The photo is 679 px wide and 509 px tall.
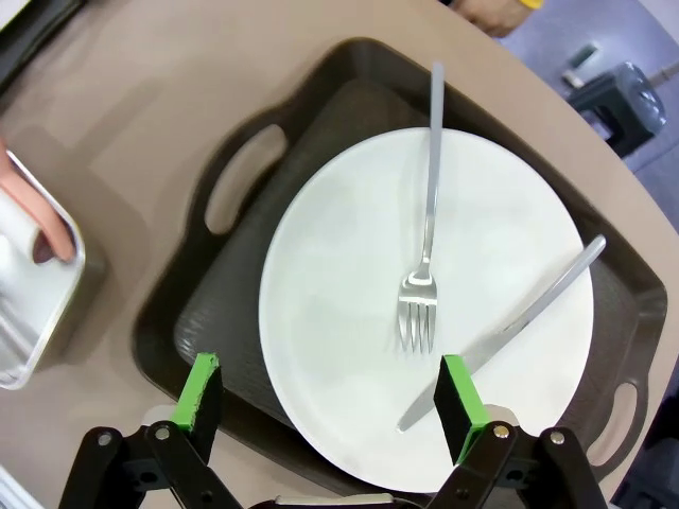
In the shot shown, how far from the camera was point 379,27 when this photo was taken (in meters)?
0.29

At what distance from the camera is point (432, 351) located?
26.2 cm

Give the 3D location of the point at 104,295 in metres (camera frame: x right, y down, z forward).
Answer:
(-0.168, 0.024, 0.238)

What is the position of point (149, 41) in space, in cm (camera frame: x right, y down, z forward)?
(-16.3, -18.7, 26.2)

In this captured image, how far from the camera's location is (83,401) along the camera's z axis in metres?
0.23

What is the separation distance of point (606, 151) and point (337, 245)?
0.30m

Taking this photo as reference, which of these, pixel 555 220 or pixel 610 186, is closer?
pixel 555 220

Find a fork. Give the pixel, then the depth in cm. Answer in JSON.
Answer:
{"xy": [419, 288], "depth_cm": 26.6}

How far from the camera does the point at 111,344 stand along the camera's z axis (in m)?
0.23

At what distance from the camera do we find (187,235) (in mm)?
250

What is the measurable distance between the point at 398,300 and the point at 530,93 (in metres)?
0.24

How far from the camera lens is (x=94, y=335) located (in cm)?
23.4

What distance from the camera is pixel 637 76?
3.281ft

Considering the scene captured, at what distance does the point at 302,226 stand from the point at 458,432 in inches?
6.62

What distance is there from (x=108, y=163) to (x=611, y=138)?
1.52m

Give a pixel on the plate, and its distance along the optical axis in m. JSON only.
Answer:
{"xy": [350, 277], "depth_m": 0.255}

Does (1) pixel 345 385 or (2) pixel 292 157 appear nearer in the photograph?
(1) pixel 345 385

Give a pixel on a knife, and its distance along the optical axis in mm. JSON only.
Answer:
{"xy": [510, 329], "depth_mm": 272}

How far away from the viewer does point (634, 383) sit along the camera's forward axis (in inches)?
11.56
